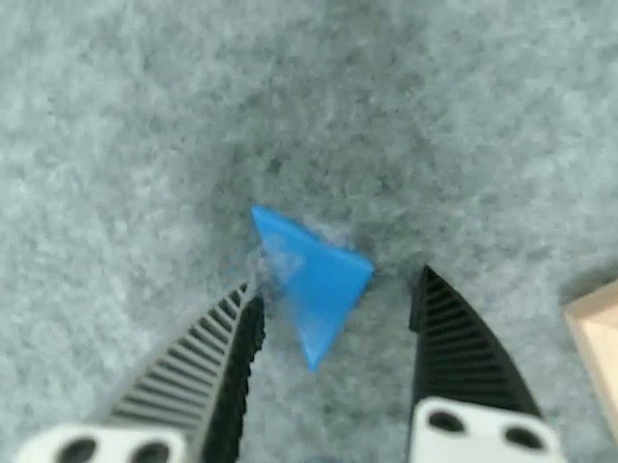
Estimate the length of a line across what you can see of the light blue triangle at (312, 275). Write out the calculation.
Physical size ~ 2.3 cm
Edges: (283, 288), (361, 256)
Size in pixels = sqrt((361 - 283)**2 + (288 - 256)**2) = 84 px
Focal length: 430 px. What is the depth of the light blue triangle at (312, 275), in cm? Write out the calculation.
Distance from the camera = focal length * physical size / size in pixels = 430 * 2.3 / 84 = 11.8 cm
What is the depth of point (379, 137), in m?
0.113
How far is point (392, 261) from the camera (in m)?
0.120
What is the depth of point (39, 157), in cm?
11.4
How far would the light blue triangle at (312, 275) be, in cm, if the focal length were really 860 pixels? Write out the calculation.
Distance from the camera = focal length * physical size / size in pixels = 860 * 2.3 / 84 = 23.5 cm
